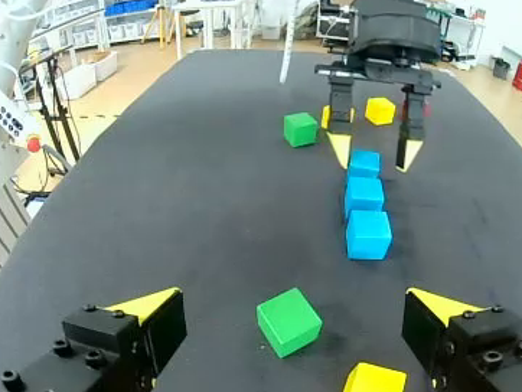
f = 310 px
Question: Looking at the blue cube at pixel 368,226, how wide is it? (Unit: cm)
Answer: 3.5 centimeters

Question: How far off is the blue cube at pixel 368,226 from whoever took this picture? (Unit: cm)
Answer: 23.6 centimeters

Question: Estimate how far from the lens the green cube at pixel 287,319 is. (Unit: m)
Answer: 0.170 meters

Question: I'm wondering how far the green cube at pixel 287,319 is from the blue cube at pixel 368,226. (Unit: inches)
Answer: 4.0 inches

